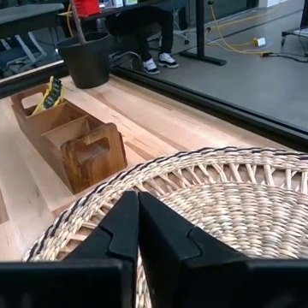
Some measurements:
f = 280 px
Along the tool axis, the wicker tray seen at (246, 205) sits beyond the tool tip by 13.1cm.
